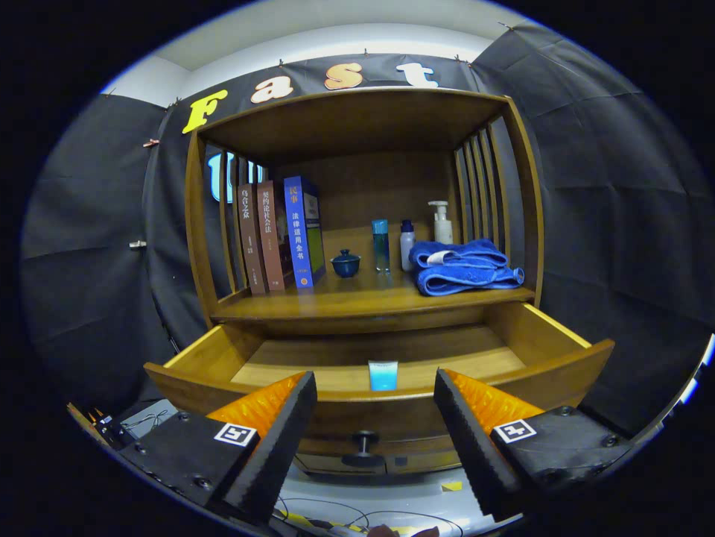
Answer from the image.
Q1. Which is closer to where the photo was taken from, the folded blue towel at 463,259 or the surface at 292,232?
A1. the folded blue towel at 463,259

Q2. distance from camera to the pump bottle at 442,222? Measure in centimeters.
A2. 57.2 cm

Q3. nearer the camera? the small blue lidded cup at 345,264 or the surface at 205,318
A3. the surface at 205,318

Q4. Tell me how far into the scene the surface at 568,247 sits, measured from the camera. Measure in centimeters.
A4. 63.5 cm

